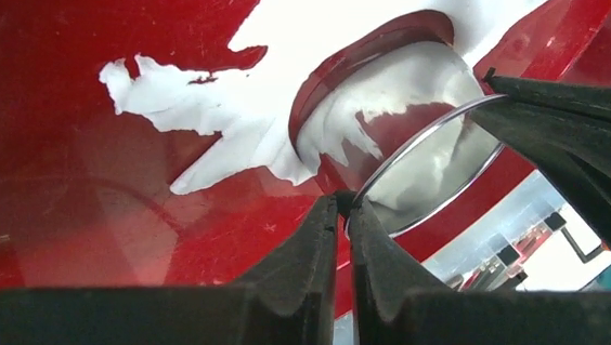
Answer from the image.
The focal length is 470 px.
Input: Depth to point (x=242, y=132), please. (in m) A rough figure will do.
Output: 0.14
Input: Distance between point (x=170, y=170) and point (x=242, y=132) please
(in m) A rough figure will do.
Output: 0.02
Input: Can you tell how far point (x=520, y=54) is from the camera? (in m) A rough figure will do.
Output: 0.20
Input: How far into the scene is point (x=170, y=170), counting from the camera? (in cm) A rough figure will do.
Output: 13
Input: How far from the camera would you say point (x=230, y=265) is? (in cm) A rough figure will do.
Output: 20
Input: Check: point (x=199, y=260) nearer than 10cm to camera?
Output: nope
